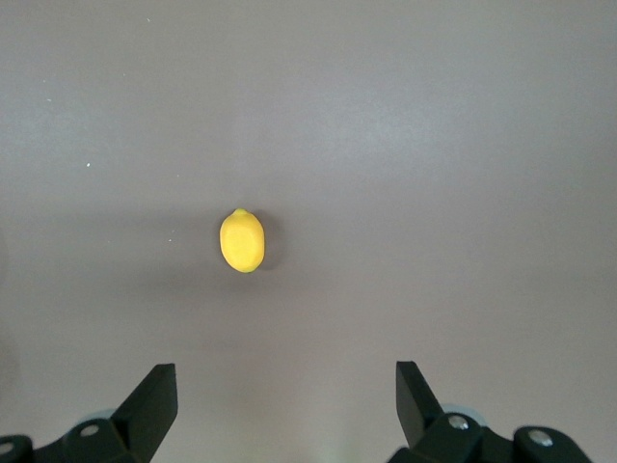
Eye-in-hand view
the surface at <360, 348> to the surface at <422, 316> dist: 111mm.
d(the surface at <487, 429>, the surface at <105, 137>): 583mm.
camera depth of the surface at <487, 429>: 107mm.
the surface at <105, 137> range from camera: 534mm.
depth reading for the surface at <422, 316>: 583mm.
